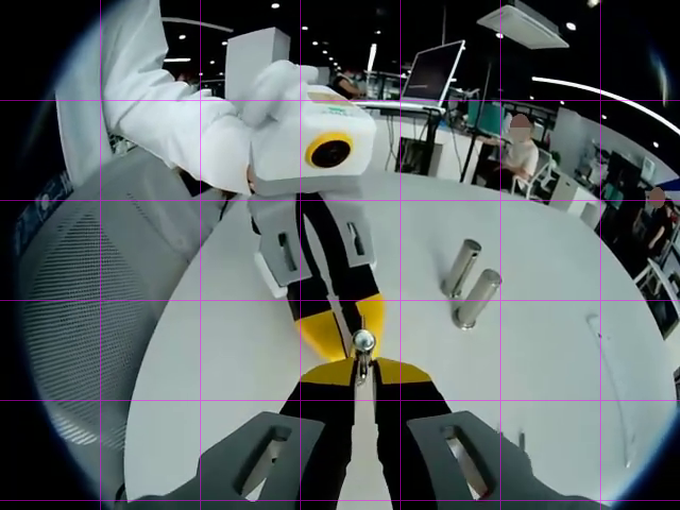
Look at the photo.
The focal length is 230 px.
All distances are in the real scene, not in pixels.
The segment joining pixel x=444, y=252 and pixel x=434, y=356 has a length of 6.1 in.
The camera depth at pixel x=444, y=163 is 69.5 in.
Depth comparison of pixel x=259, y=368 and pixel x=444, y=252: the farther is pixel x=444, y=252.
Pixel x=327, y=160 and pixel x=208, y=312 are 7.0 in apart.
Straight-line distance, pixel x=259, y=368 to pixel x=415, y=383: 5.0 in.
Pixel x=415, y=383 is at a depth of 3.2 in.
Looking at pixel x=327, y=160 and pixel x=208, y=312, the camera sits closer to pixel x=327, y=160.
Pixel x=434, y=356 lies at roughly 6.8 in from the camera.
